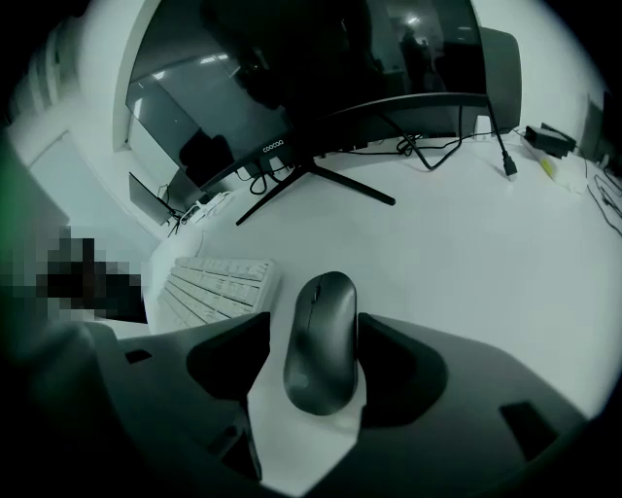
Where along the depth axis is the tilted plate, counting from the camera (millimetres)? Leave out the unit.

no tilted plate in this image

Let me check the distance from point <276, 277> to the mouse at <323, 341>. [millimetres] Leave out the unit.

91

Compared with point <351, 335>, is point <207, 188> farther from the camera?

yes

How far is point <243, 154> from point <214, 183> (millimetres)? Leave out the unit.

146

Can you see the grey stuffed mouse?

no

